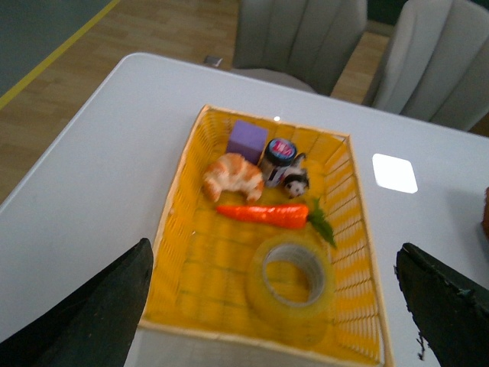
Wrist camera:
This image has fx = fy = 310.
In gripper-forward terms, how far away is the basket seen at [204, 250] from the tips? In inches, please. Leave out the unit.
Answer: 9.8
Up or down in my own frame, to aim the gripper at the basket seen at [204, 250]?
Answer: down
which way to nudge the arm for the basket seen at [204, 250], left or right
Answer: left
